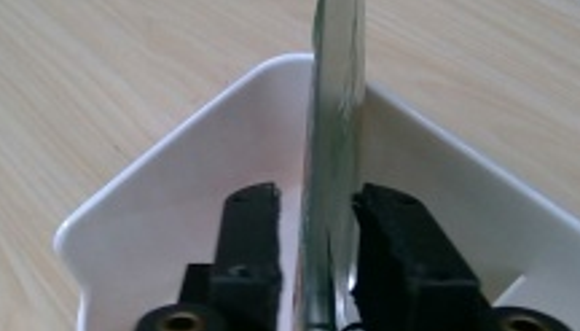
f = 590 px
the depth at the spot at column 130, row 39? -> 365 mm
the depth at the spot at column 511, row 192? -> 193 mm
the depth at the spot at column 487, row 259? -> 220 mm
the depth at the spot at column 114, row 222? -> 204 mm
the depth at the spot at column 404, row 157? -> 223 mm
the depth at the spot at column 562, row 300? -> 204 mm
